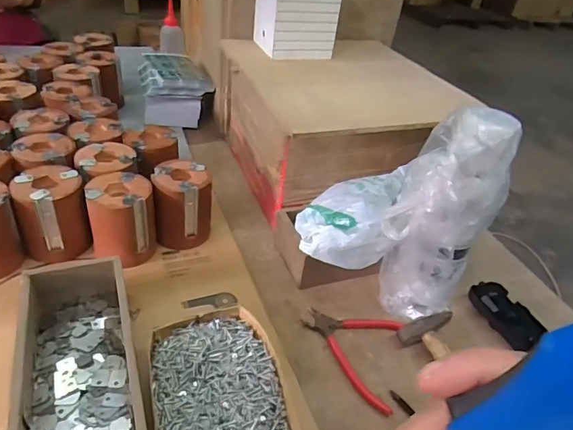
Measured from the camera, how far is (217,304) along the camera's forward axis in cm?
55.0

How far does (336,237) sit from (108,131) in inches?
14.90

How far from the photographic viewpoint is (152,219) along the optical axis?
22.89 inches

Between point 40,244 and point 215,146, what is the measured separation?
1.259ft

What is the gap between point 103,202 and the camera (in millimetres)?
527

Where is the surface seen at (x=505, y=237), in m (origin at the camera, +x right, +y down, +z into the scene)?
(0.902, 0.092, 1.835)

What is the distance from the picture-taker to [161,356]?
1.406 ft

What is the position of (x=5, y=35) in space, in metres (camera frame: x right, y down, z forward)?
(-0.805, -0.516, 1.269)

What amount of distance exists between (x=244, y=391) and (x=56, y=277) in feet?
0.823

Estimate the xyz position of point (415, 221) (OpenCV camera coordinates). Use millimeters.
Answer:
(144, 7, 497)

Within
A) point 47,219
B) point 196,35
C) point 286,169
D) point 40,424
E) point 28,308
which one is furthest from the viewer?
point 196,35

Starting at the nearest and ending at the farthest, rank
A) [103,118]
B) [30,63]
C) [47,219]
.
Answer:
[47,219] → [103,118] → [30,63]

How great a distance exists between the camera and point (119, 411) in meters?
0.388

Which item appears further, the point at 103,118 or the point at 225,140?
the point at 225,140

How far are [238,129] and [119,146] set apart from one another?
0.817ft

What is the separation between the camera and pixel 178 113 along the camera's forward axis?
88.0cm

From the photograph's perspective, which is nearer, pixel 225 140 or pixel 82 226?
pixel 82 226

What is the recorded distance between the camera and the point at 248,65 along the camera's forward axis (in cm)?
66.9

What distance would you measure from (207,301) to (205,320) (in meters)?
0.084

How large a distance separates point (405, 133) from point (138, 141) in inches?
15.19

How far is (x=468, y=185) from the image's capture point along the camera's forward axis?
45.9cm

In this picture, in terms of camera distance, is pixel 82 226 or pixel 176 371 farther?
pixel 82 226

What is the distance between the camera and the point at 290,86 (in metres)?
0.607
